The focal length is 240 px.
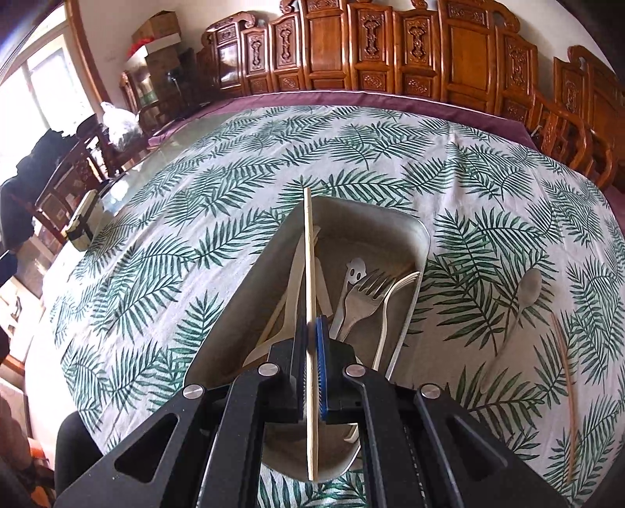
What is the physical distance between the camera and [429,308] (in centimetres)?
19.2

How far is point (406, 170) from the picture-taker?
31.1 centimetres

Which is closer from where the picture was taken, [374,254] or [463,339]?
[463,339]

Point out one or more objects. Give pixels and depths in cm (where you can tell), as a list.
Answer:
- small container (82,226)
- wooden chopstick (309,242)
- metal tray (424,238): 17.9 cm
- spoon (527,293)

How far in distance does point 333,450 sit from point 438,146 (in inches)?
17.83

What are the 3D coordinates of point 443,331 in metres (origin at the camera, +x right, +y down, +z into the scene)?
(0.114, 0.058, 0.179)

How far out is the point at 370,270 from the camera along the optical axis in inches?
8.71

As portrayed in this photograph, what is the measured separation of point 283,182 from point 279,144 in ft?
0.462

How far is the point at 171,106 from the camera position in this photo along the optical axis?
46.88 inches

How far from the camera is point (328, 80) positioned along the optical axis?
0.982 metres

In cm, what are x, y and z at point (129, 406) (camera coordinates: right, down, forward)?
(-19.7, 15.4, 17.0)

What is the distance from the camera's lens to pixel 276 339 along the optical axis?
0.185 meters

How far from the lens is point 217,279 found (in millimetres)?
251

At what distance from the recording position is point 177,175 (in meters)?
0.426

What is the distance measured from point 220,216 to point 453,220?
0.303m

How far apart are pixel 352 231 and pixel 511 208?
243 millimetres

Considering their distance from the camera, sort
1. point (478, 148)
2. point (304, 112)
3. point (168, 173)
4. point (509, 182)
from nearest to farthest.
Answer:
point (509, 182) → point (478, 148) → point (168, 173) → point (304, 112)

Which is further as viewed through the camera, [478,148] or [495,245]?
[478,148]
